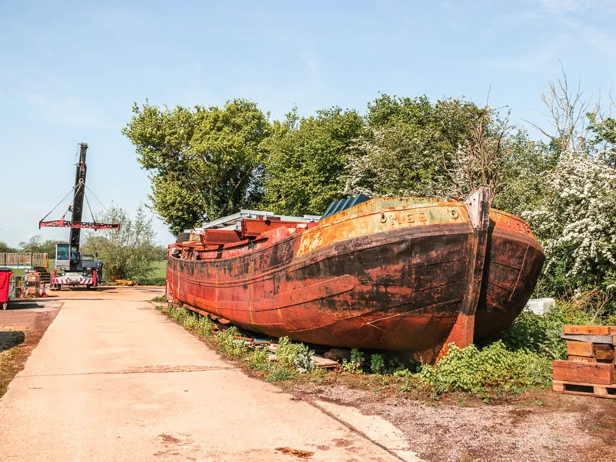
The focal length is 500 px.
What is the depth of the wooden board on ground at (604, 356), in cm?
564.8
